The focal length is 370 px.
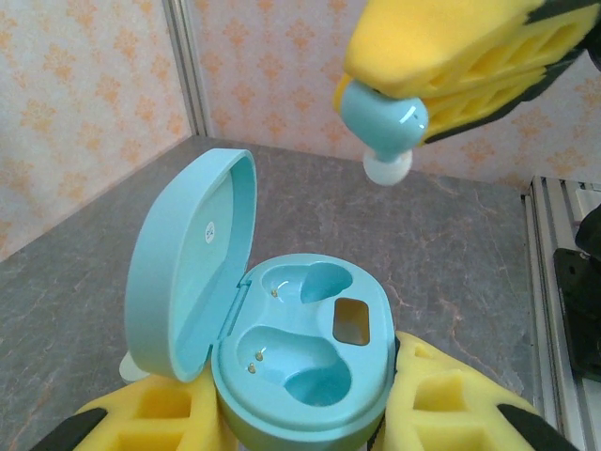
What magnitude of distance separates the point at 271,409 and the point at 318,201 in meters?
0.575

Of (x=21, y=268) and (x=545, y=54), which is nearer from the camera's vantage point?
(x=545, y=54)

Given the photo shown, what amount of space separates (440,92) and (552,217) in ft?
2.003

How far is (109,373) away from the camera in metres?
0.391

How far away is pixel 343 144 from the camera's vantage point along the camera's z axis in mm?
790

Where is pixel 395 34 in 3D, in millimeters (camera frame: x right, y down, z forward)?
(21, -41, 78)

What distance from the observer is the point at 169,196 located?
61mm

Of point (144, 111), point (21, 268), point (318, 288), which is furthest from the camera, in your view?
point (144, 111)

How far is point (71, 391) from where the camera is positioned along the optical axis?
377mm

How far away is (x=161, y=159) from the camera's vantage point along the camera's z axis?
78.7 cm

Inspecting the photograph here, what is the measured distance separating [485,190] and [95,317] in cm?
63.2

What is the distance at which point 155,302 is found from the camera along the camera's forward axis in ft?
0.181

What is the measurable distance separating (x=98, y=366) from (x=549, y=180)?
29.58 inches

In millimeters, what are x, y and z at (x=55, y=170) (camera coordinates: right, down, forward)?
(-400, -93, 609)

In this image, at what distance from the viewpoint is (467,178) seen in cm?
72.2

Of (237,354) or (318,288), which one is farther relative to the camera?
(318,288)

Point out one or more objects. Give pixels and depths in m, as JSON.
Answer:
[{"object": "charging case", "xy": [300, 375], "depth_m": 0.078}]

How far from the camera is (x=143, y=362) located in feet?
0.200
